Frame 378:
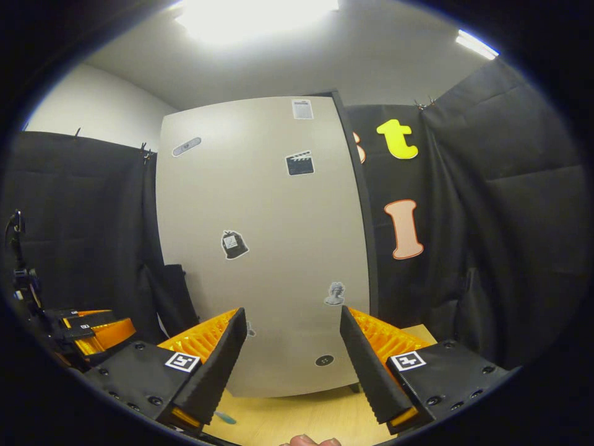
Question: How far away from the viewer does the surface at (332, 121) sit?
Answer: Somewhere near 30.4 cm.

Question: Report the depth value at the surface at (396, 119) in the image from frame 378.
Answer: Its depth is about 81.0 cm.

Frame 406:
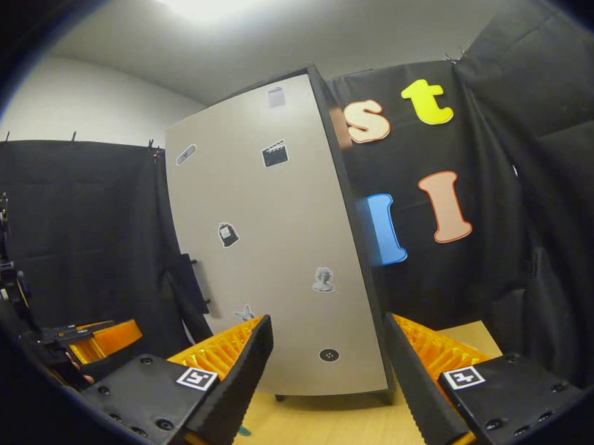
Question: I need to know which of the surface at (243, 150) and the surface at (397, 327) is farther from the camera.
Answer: The surface at (243, 150) is further away.

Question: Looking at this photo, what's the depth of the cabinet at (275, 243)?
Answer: It's roughly 37.7 cm from the lens.

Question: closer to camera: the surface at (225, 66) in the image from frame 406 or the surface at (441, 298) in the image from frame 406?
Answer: Looks like the surface at (441, 298) in the image from frame 406.

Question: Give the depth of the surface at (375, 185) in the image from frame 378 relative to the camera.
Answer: The camera is 80.9 cm from the surface at (375, 185) in the image from frame 378.

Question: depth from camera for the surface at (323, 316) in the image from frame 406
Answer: 35.6 cm, roughly.

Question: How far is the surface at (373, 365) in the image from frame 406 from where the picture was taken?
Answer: Close to 32.9 cm.

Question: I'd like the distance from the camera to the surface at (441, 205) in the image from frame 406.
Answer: Close to 72.8 cm.

